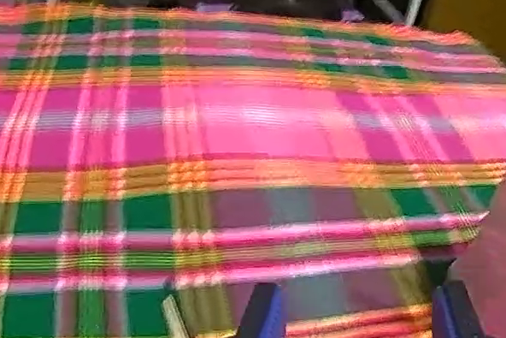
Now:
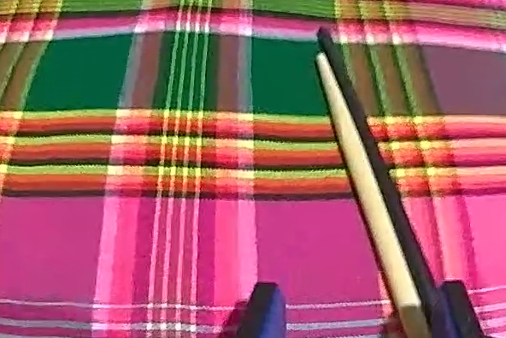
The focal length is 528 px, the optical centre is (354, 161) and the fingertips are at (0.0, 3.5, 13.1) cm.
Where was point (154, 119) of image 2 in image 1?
out of view
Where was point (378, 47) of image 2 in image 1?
[201, 288]
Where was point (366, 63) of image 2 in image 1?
[193, 299]
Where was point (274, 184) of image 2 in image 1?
out of view
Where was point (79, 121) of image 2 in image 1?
out of view
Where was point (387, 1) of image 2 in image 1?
[209, 250]
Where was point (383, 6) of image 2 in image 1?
[206, 255]
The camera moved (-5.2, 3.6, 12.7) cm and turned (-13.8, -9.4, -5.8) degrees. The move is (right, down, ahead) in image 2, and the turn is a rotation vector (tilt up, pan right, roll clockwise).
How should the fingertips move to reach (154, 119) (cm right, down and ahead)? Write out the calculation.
Same point in image 1: out of view, so can't triangulate
Depth ≈ 15.4 cm
Right of the camera ≈ -6.2 cm
Down from the camera ≈ -1.3 cm
From the fingertips = (right, down, depth) - fingertips = (-6.2, -1.3, 15.4) - (0.0, 3.5, 13.1) = (-6.2, -4.8, 2.3) cm
If I closed now, would that point be between the fingertips? no
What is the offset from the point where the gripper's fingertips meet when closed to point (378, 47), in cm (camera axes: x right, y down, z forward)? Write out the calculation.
Same point in image 1: (201, 288)
Lens distortion: too large to triangulate
Depth ≈ 19.3 cm
Right of the camera = (x - centre x) * depth / focal length = (378 - 354) * 19.3 / 528 = 0.9 cm
Down from the camera = (y - centre y) * depth / focal length = (47 - 161) * 19.3 / 528 = -4.2 cm
From the fingertips = (right, down, depth) - fingertips = (0.9, -4.2, 19.3) - (0.0, 3.5, 13.1) = (0.9, -7.7, 6.2) cm
If I closed now, would that point be between the fingertips? no
